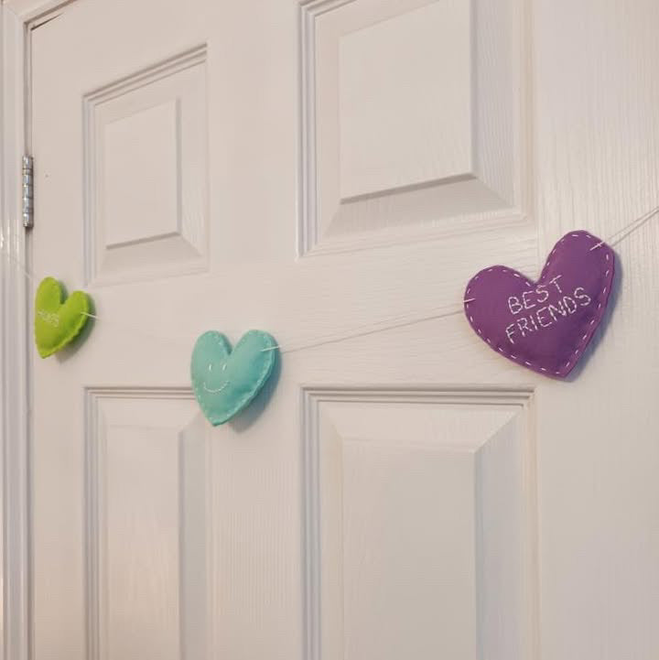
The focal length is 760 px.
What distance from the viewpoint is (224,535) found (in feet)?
2.39

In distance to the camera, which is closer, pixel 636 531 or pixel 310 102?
pixel 636 531

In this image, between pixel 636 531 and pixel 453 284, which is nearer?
pixel 636 531

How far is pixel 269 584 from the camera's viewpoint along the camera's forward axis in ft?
2.26

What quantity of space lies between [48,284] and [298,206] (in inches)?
14.7

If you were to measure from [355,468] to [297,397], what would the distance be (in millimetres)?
84

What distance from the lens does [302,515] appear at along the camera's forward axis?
67 centimetres

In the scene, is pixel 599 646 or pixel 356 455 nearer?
pixel 599 646

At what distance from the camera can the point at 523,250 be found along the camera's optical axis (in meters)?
0.55

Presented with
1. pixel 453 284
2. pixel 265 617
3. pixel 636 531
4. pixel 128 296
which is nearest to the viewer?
pixel 636 531

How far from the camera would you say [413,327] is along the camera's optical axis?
605 mm

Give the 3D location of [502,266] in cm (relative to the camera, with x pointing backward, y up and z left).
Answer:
(-55, 5, -12)

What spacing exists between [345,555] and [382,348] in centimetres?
18

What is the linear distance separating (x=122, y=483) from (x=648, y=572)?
1.80ft

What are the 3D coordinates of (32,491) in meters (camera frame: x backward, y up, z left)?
(-0.94, -0.20, 0.37)

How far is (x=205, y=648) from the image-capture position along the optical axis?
0.74 m

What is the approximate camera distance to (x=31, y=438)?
940mm

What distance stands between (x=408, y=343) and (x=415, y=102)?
7.7 inches

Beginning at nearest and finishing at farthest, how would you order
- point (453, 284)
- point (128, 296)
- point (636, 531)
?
point (636, 531)
point (453, 284)
point (128, 296)

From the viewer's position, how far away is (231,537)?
0.72 meters

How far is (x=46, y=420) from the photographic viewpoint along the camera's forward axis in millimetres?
920

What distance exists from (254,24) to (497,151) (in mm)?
285

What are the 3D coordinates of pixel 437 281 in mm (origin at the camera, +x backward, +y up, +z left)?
(-594, 38, -84)
